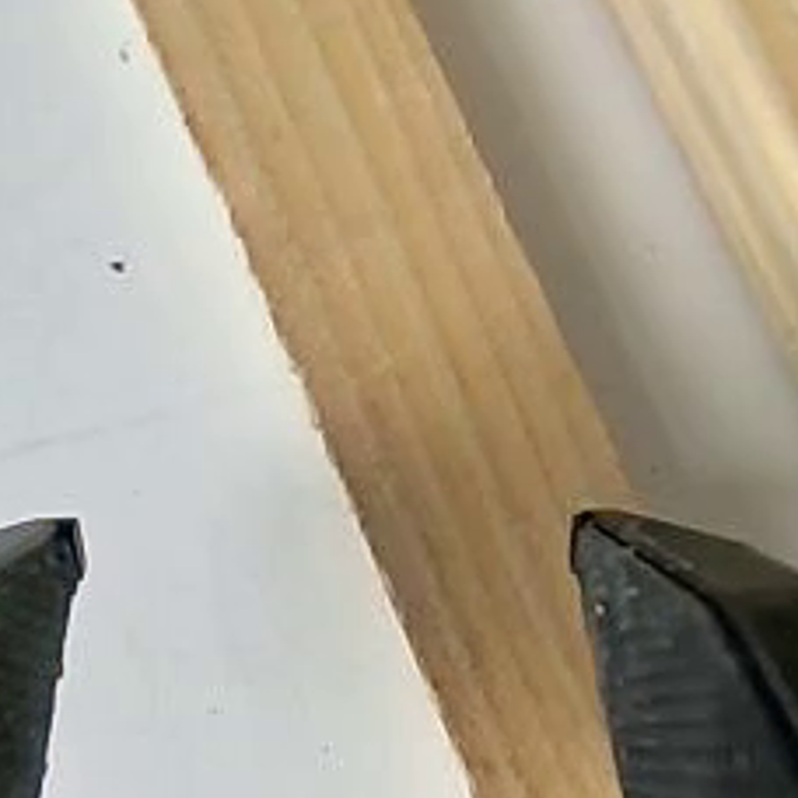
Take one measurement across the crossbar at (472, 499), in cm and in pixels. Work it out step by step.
Physical span ≈ 2.7 cm
Edge pixels: (367, 544), (613, 441)
Apparent span = √((613 − 367)² + (544 − 441)²) = 267 px
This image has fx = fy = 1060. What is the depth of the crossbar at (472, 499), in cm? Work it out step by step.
Depth = focal length × physical span / apparent span = 1060 × 2.7 / 267 = 10.7 cm
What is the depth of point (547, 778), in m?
0.105
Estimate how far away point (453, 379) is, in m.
0.110
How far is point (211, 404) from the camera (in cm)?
11.7
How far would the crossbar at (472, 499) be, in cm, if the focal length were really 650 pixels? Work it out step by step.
Depth = focal length × physical span / apparent span = 650 × 2.7 / 267 = 6.6 cm
